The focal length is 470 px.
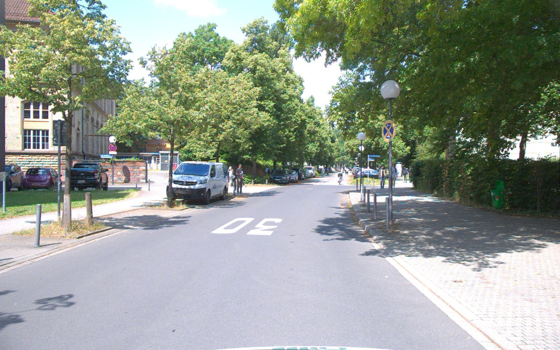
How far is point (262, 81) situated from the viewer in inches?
1800

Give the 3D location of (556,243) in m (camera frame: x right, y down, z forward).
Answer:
(5.41, 1.36, 9.39)

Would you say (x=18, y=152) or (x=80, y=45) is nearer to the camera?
(x=80, y=45)

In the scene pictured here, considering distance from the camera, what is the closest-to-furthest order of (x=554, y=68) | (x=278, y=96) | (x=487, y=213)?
1. (x=554, y=68)
2. (x=487, y=213)
3. (x=278, y=96)

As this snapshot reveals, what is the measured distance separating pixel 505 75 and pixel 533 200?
6111 millimetres

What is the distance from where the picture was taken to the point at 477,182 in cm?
1974

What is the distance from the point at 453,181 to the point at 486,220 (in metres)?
9.45

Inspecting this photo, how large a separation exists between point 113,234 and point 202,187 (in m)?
10.2

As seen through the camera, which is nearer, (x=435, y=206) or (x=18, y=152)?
(x=435, y=206)

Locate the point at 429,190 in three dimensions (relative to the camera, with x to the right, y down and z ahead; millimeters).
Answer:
(8883, 1094, 28909)

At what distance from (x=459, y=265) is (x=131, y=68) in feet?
29.5

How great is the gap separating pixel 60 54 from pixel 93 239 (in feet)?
14.2

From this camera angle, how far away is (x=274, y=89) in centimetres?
4546

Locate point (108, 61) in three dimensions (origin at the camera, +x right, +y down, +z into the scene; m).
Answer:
(-4.84, -2.88, 12.91)

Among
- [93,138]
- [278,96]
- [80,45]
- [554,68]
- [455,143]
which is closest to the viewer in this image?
[80,45]

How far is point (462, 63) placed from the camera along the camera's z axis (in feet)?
33.1

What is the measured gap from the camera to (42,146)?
130 feet

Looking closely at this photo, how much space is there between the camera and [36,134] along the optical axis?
45.3m

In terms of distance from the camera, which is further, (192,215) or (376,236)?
(192,215)

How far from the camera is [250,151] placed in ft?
142

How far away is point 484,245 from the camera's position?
31.0ft

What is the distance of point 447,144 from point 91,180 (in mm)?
26957

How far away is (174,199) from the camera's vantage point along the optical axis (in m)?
19.5
